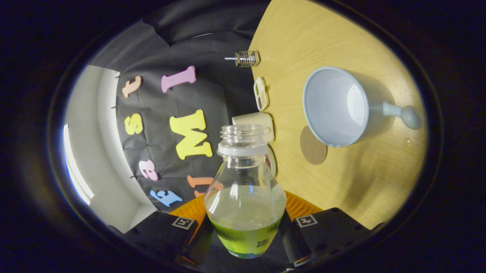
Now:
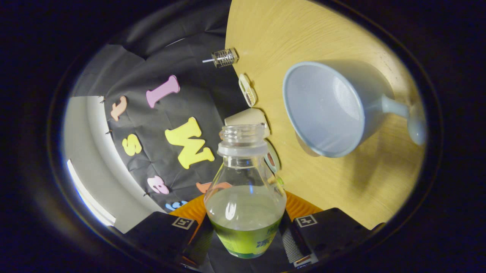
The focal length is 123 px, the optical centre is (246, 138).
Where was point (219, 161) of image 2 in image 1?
[218, 159]
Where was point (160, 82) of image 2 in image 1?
[177, 70]
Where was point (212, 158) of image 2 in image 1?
[209, 154]
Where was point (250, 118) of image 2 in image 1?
[258, 120]
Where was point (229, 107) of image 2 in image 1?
[237, 107]
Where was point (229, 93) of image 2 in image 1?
[242, 94]
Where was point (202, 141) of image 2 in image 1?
[204, 135]
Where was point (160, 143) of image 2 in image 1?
[162, 128]
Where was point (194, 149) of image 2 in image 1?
[195, 141]
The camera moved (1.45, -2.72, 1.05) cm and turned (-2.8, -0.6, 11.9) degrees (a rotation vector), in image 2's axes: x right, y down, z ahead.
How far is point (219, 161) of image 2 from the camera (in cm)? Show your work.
Same point in image 1: (218, 159)
Lens distortion: small
With the camera's turn undone = (218, 159) rotated by (2.8, 0.6, -11.9) degrees = (224, 158)
Parallax in x = 224 - 219 = 5 px, too small to triangulate
Depth by eye ≈ 79.6 cm
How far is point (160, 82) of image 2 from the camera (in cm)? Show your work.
Same point in image 1: (177, 70)
Lens distortion: too large to triangulate
Depth by eye ≈ 60.5 cm
